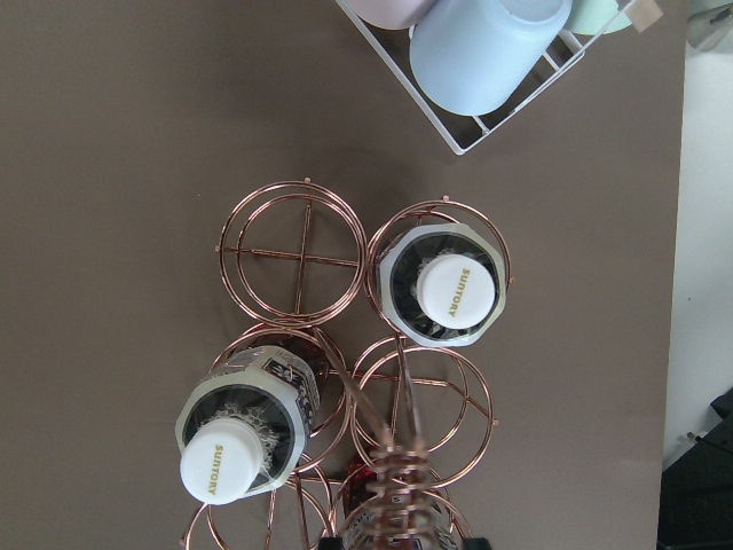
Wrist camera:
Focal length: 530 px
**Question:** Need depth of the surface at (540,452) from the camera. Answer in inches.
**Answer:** 17.5 inches

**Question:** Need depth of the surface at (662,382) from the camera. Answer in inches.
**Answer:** 17.7 inches

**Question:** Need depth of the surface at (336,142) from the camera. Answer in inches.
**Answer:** 16.8 inches

